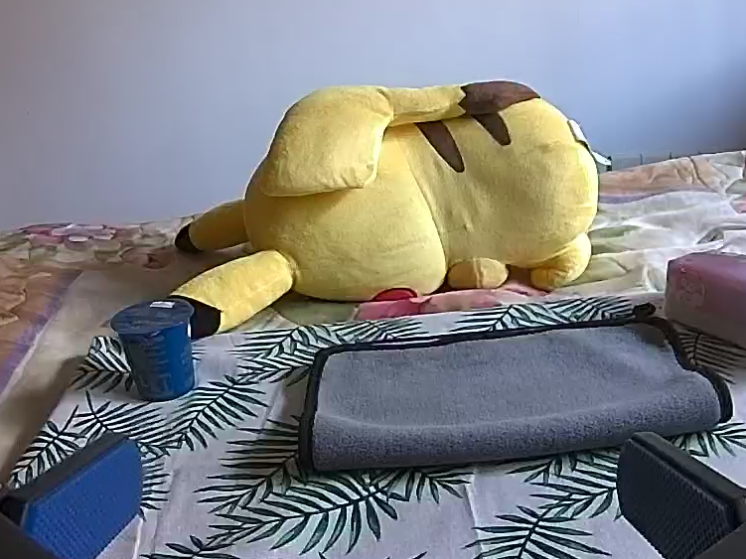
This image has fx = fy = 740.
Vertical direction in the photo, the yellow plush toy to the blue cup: down.
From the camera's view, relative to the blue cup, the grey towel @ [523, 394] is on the right.
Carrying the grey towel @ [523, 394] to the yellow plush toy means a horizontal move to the left in the frame.
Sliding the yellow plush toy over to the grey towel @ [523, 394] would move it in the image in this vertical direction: down.
